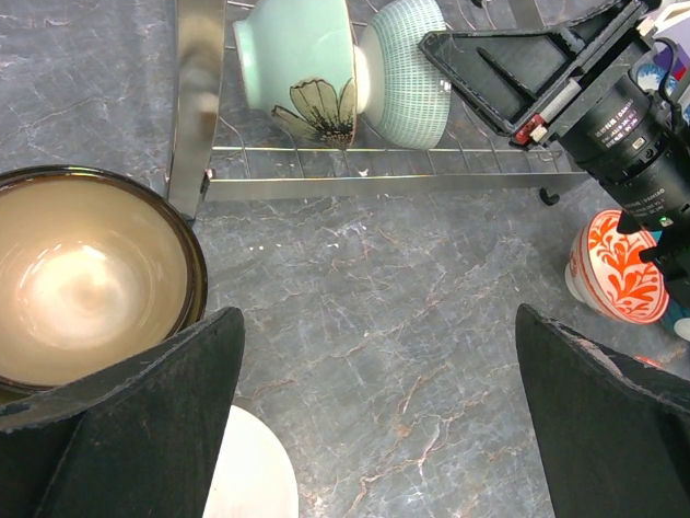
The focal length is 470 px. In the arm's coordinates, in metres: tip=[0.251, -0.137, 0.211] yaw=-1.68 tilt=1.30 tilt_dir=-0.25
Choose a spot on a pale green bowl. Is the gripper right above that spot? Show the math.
Pale green bowl: pixel (293, 38)
Spot straight below the gripper: (246, 388)
Error right in the image ≈ -0.018 m, ignoring height (the point only appears right of the landing spot because of the viewpoint)
Error up in the image ≈ 0.180 m
Image right, in the arm's axes = (cos(yaw), sin(yaw)) = (cos(-1.68), sin(-1.68)) = (-0.109, -0.994)
Image up, in the arm's axes = (-sin(yaw), cos(yaw)) = (0.994, -0.109)
Move = error right · image right + error up · image up = -0.018 · (-0.109, -0.994) + 0.180 · (0.994, -0.109) = (0.181, -0.002) m
Target = tip + move = (0.251, -0.137) + (0.181, -0.002) = (0.432, -0.139) m
Distance to move = √(0.181² + (-0.002)²) = 0.181 m
Lined up (within 0.02 m)? 0.181 ≥ 0.02, so no
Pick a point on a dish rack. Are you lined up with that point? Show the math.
Dish rack: pixel (265, 167)
Spot straight below the gripper: (246, 388)
Error right in the image ≈ -0.003 m
Error up in the image ≈ 0.169 m
Image right, in the arm's axes = (cos(yaw), sin(yaw)) = (cos(-1.68), sin(-1.68)) = (-0.109, -0.994)
Image up, in the arm's axes = (-sin(yaw), cos(yaw)) = (0.994, -0.109)
Move = error right · image right + error up · image up = -0.003 · (-0.109, -0.994) + 0.169 · (0.994, -0.109) = (0.168, -0.015) m
Target = tip + move = (0.251, -0.137) + (0.168, -0.015) = (0.419, -0.152) m
Distance to move = √(0.168² + (-0.015)²) = 0.169 m
Lined up (within 0.02 m)? 0.169 ≥ 0.02, so no
